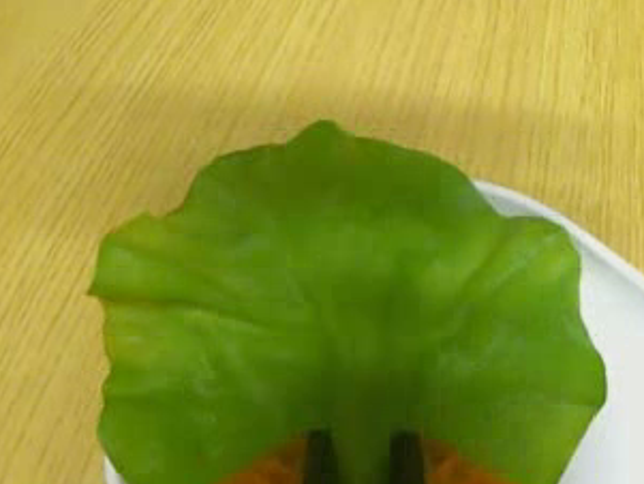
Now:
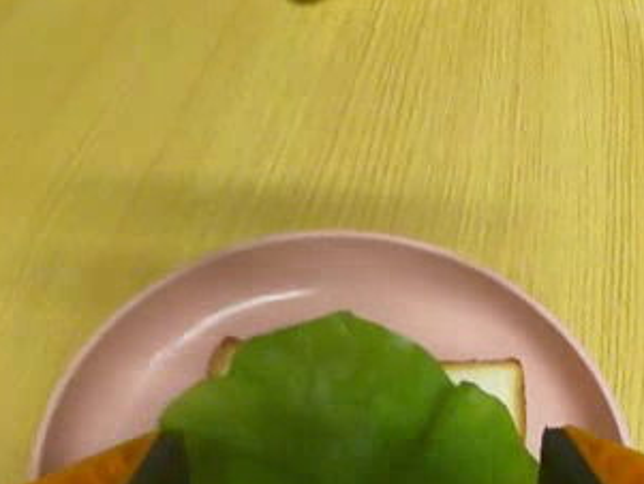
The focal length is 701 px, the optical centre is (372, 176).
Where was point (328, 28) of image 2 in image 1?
out of view
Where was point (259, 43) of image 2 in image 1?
out of view
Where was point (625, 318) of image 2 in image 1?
[61, 76]
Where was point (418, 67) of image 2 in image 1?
out of view
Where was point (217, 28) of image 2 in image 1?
out of view
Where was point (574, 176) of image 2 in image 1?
out of view
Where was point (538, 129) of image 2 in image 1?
out of view
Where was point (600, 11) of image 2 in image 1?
out of view
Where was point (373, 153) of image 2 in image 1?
out of view
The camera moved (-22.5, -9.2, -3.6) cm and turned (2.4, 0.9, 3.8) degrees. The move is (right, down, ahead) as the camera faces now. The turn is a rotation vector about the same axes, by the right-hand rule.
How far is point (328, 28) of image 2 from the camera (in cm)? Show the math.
Match in image 1: out of view, so can't triangulate
Depth by eye ≈ 40.2 cm
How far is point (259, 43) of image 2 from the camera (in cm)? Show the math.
Match in image 1: out of view, so can't triangulate
Depth by eye ≈ 39.3 cm
